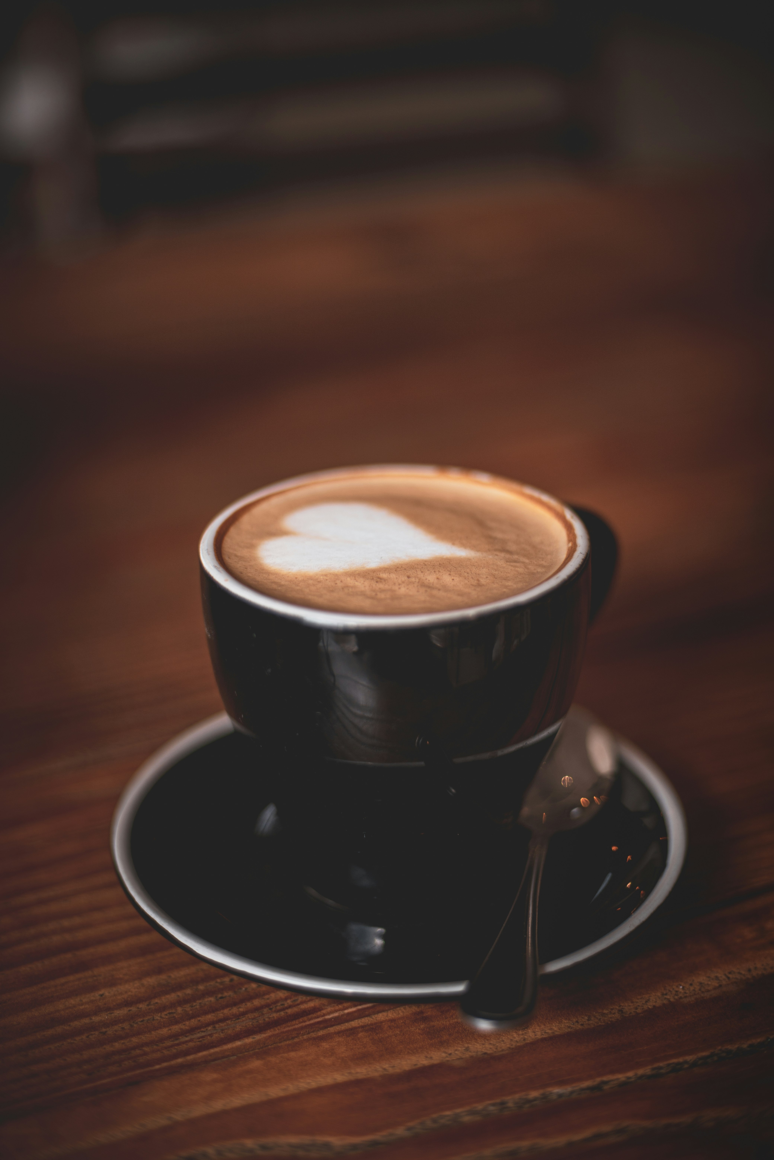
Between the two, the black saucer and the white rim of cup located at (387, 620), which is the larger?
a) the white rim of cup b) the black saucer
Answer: b
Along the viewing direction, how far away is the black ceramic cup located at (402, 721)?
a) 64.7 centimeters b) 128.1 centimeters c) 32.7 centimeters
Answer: c
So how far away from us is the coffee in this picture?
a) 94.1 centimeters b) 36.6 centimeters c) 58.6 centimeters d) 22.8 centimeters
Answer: b
